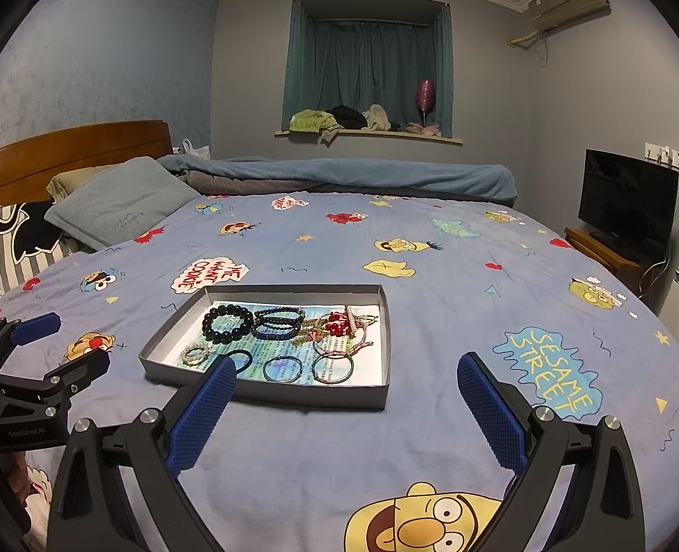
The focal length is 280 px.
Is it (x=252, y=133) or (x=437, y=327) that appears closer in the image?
(x=437, y=327)

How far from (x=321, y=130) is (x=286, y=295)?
6.841ft

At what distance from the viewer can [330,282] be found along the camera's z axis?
48.6cm

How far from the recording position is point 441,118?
205.9cm

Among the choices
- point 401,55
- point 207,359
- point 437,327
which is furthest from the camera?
point 401,55

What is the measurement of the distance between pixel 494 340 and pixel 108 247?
932mm

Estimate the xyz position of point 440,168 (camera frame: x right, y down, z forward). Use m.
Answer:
(0.469, -0.502, 1.162)

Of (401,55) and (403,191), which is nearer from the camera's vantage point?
(403,191)

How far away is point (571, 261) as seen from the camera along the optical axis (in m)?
0.535

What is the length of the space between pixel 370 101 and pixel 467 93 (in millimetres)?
1021

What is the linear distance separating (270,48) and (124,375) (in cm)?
263.3

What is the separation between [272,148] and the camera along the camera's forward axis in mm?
2223

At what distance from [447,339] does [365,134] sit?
221.0cm

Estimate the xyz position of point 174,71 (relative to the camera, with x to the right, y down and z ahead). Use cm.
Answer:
(-126.7, -157.2, 138.8)

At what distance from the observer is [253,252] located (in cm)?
61.8

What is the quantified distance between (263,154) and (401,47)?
1889mm

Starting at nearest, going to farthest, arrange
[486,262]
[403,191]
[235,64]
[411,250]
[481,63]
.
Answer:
[486,262] → [411,250] → [403,191] → [481,63] → [235,64]

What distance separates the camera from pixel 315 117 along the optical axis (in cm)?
208.0

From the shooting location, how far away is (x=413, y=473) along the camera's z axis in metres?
0.174

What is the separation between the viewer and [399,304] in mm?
412

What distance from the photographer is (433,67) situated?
205.9 cm

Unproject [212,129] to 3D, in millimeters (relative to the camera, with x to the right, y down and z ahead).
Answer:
(-1199, -1380, 2143)
